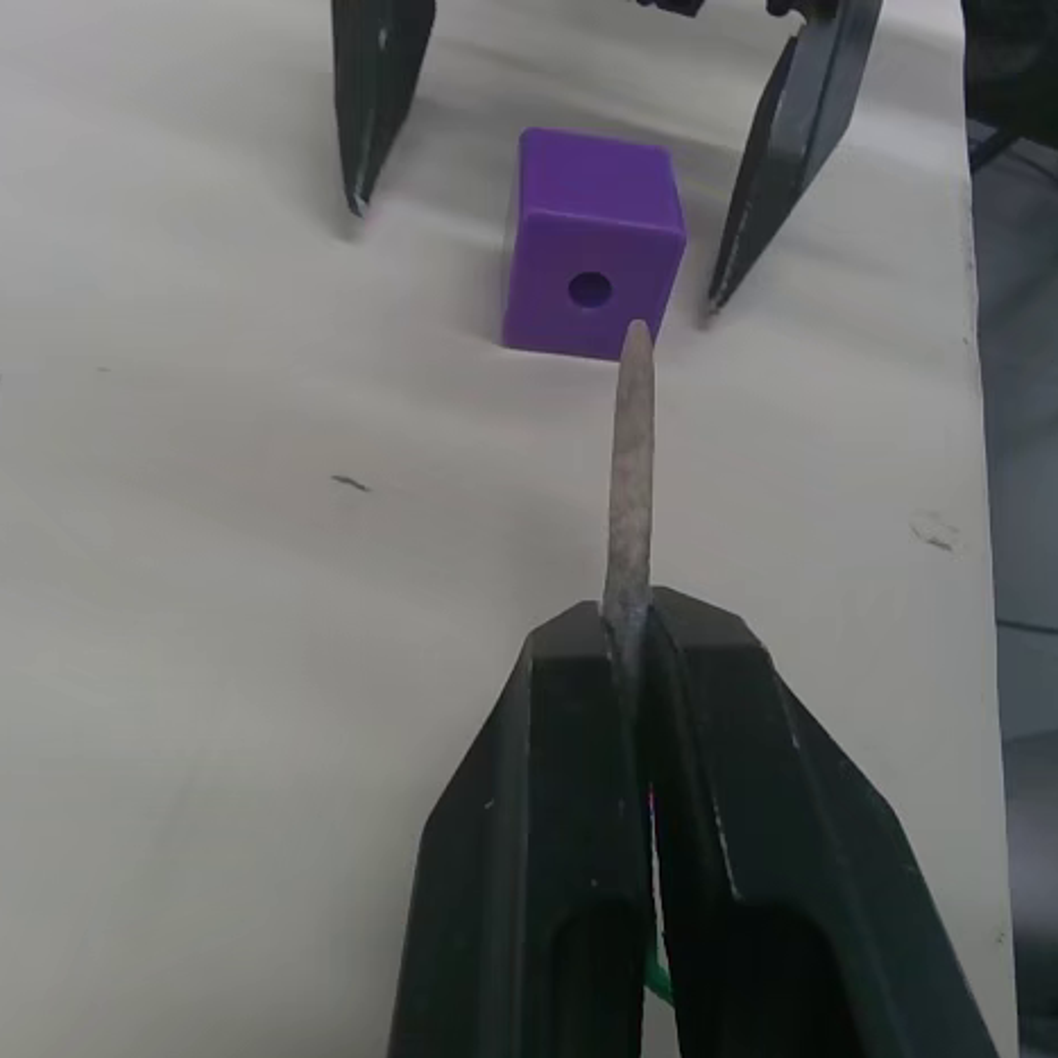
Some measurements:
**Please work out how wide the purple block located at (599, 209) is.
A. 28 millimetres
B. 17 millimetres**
A

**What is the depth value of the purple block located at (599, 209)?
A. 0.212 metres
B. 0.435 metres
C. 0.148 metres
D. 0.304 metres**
C

